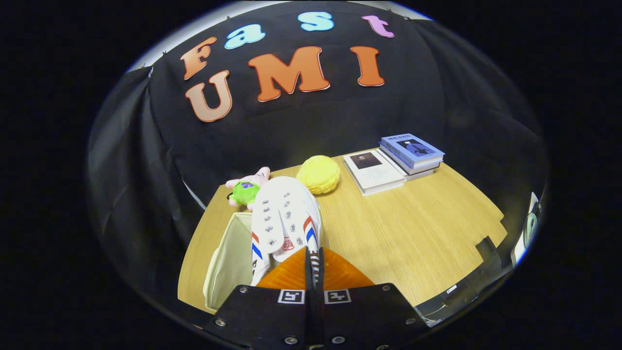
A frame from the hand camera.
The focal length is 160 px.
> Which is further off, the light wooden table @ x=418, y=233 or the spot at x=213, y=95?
the spot at x=213, y=95
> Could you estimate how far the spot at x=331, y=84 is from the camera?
64.7 centimeters
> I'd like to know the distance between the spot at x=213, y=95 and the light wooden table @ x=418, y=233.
107.3 centimeters
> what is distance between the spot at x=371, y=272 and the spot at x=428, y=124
104.1 centimeters
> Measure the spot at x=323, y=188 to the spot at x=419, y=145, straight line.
44.5 centimeters
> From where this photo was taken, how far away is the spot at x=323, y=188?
51.6 centimeters
